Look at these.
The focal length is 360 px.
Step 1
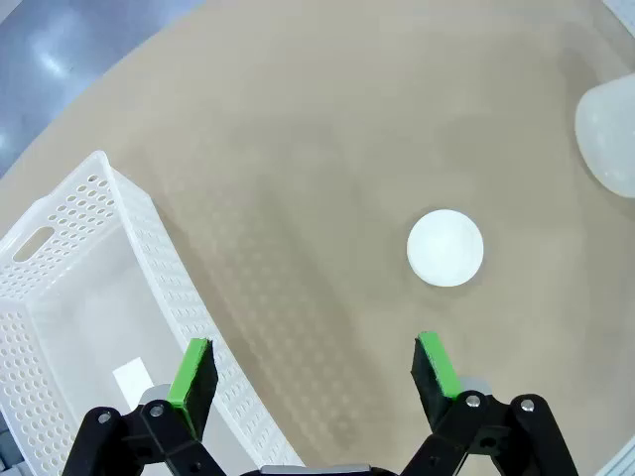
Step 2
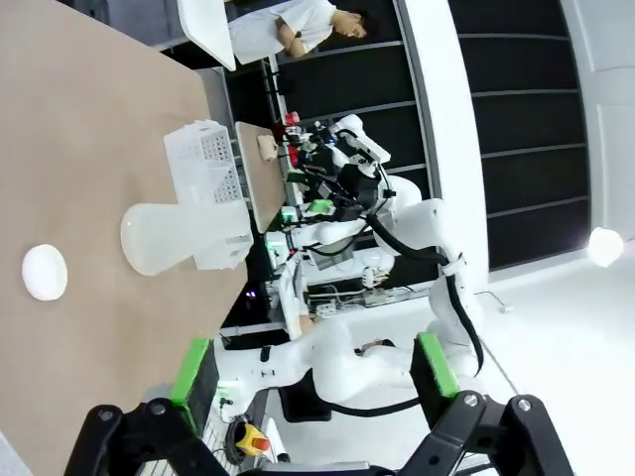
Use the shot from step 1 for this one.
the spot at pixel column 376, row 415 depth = 237 millimeters
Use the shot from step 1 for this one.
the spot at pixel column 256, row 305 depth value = 255 millimeters
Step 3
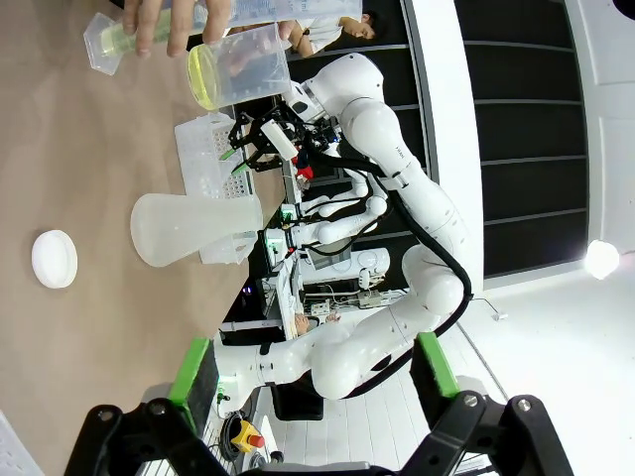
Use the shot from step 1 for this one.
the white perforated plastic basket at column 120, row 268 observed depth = 268 millimeters
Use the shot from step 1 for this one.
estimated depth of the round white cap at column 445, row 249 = 238 millimeters
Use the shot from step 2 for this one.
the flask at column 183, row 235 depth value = 437 millimeters
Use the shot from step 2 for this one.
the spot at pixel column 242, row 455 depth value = 931 millimeters
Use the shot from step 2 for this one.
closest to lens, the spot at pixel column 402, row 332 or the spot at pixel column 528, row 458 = The spot at pixel column 528, row 458
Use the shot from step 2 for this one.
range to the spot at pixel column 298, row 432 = 3174 millimeters
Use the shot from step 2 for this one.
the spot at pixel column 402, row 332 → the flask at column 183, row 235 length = 4206 millimeters
